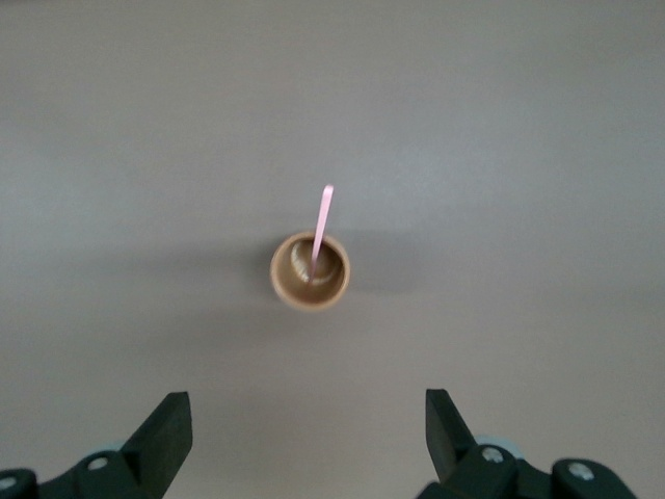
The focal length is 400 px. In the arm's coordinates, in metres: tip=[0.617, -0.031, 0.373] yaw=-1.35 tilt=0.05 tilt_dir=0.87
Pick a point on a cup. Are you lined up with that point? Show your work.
Cup: pixel (317, 293)
Spot straight below the gripper: (331, 283)
Offset right in the image ≈ -0.017 m
Offset up in the image ≈ -0.013 m
Image right, in the arm's axes = (cos(yaw), sin(yaw)) = (cos(-1.35), sin(-1.35)) = (0.219, -0.976)
Image up, in the arm's axes = (-sin(yaw), cos(yaw)) = (0.976, 0.219)
Move = offset right × image right + offset up × image up = -0.017 × (0.219, -0.976) + (-0.013) × (0.976, 0.219) = (-0.016, 0.014) m
Goal = tip + move = (0.617, -0.031) + (-0.016, 0.014) = (0.601, -0.017) m
Length of the move = √((-0.016)² + 0.014²) = 0.021 m
Lined up (within 0.02 m)? 0.021 ≥ 0.02, so no
